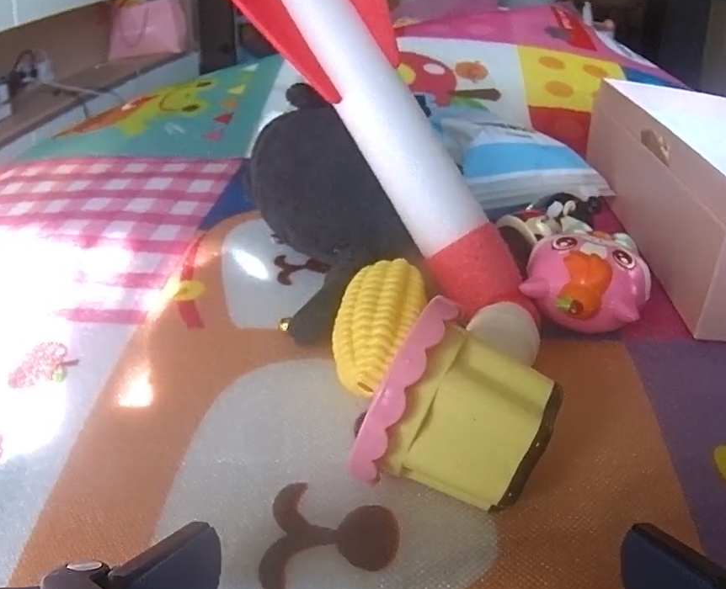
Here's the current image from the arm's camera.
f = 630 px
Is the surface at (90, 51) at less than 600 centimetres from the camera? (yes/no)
Yes.
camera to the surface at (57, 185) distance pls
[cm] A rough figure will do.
Approximately 38 centimetres.
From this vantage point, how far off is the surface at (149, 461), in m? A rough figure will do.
I'd say 0.19 metres.
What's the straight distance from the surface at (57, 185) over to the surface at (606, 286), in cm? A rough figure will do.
I'd say 34 centimetres.
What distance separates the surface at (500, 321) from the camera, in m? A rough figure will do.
Its depth is about 0.21 metres.
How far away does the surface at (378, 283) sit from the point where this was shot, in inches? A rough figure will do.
I'd say 9 inches.
